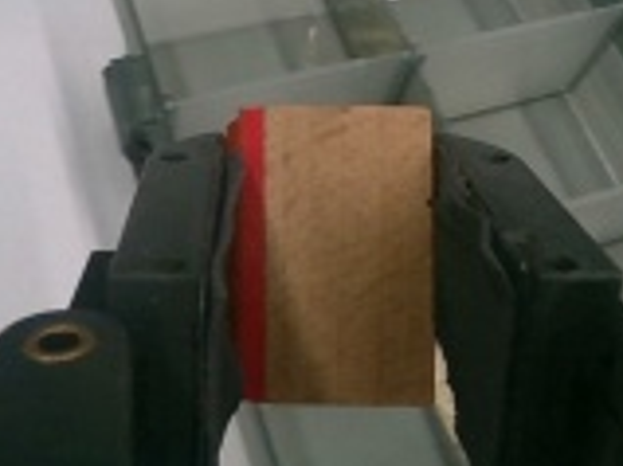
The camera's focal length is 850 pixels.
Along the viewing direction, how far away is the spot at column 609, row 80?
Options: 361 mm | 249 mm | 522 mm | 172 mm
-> 249 mm
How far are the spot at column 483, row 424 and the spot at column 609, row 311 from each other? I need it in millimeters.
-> 16 mm
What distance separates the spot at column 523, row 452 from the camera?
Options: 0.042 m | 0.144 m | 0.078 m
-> 0.078 m
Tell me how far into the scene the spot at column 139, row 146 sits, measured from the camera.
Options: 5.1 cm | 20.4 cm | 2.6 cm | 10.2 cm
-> 20.4 cm
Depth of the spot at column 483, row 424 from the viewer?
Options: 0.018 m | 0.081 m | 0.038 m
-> 0.081 m
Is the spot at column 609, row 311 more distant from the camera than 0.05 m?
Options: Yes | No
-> Yes
